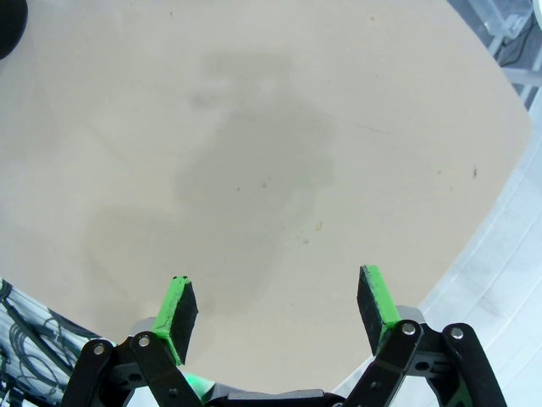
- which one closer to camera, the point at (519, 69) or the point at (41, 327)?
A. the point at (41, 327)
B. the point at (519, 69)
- A. the point at (41, 327)
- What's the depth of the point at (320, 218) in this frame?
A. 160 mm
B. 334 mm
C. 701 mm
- B. 334 mm
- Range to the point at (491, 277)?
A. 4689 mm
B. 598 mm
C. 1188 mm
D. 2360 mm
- C. 1188 mm
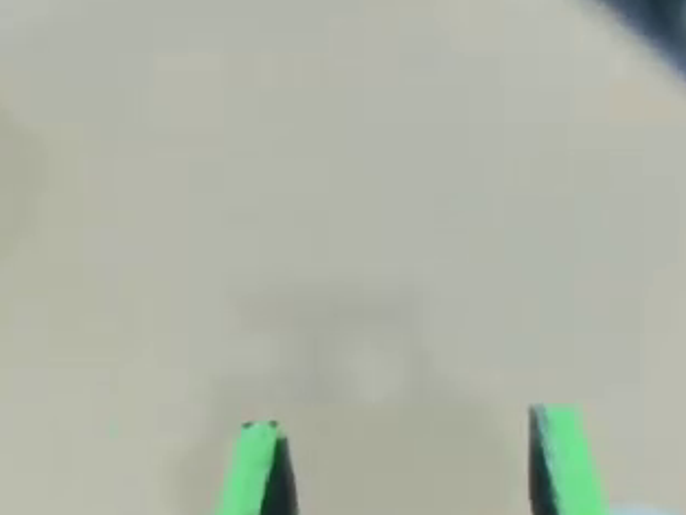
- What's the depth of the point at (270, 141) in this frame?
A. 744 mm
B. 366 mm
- B. 366 mm
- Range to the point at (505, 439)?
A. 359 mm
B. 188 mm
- A. 359 mm
